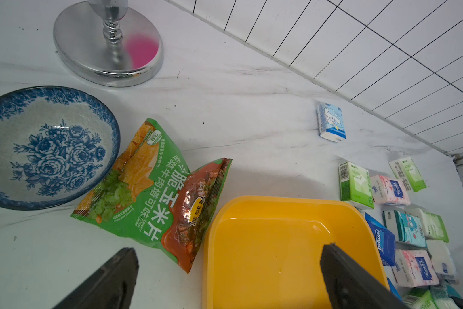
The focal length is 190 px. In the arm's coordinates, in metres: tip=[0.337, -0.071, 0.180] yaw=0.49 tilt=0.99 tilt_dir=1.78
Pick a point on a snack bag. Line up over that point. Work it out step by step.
Snack bag: at (153, 202)
Spot straight below the gripper: (174, 251)
Offset right in the picture ~ -0.028 m
Offset up in the picture ~ 0.042 m
Picture right, in the arm's axes = (cos(yaw), sin(yaw)) = (cos(0.49), sin(0.49)) = (0.882, 0.471)
Picture up, in the arm's axes = (-sin(yaw), cos(yaw)) = (-0.471, 0.882)
Move = offset right * picture right + offset up * picture up = -0.028 * (0.882, 0.471) + 0.042 * (-0.471, 0.882) = (-0.044, 0.024) m
Target = tip + move = (0.337, -0.071) + (-0.044, 0.024) = (0.293, -0.047) m
Distance to move = sqrt((-0.044)**2 + 0.024**2) = 0.050 m
Lined up to begin with (within 0.02 m)? 0.050 >= 0.02, so no
